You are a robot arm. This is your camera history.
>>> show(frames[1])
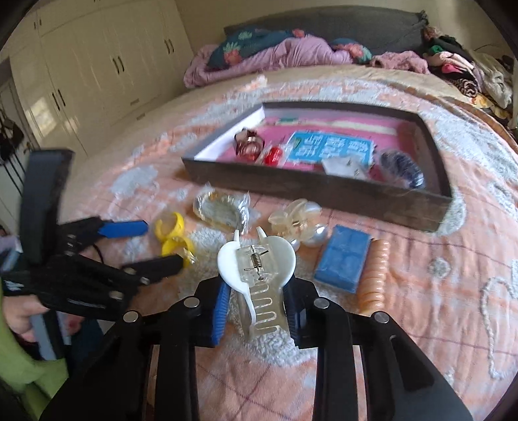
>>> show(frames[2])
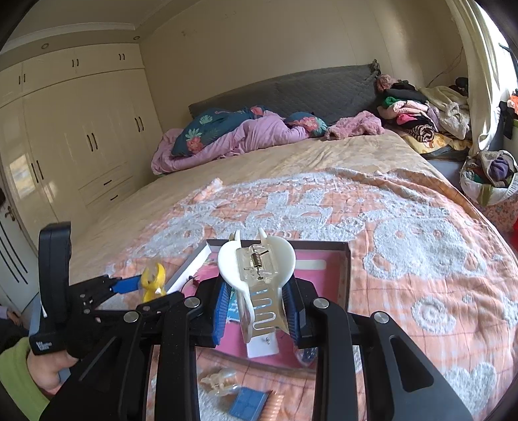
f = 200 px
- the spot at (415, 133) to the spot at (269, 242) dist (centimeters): 153.3
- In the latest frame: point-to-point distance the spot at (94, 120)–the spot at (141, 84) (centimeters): 101.2
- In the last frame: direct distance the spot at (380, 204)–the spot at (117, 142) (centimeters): 270.7
